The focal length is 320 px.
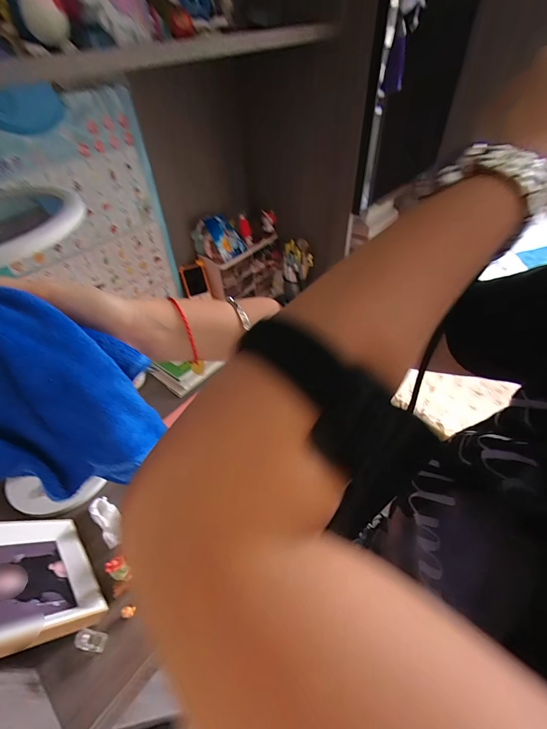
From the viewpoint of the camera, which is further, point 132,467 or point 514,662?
point 132,467

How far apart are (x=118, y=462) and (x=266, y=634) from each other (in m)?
0.174

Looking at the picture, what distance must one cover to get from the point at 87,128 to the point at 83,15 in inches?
7.41

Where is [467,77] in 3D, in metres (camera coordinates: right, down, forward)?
(0.449, -0.671, 0.791)

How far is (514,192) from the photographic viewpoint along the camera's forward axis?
133 mm

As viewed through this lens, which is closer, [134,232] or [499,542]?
[499,542]

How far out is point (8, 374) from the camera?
0.184 metres

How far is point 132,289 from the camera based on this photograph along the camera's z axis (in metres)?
0.769

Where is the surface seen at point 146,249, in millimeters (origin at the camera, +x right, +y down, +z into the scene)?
(-308, -273, 760)

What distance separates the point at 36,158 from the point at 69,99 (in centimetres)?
11.4

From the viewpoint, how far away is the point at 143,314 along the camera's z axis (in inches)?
9.48

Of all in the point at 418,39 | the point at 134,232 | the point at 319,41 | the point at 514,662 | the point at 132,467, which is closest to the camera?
the point at 514,662

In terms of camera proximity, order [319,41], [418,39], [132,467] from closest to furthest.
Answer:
[132,467] < [319,41] < [418,39]

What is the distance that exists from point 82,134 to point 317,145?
58.1 centimetres

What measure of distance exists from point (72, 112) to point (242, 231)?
44.1 centimetres

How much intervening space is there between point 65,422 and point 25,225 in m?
0.556

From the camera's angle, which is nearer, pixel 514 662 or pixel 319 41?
pixel 514 662

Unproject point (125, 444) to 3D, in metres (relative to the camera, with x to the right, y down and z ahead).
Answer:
(-0.103, 0.055, 0.215)

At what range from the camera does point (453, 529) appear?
19.1 centimetres

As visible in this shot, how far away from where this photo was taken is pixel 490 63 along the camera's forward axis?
0.805m

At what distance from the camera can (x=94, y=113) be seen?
57.0 centimetres

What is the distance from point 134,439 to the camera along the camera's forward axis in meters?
0.222

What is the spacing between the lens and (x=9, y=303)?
0.188 m
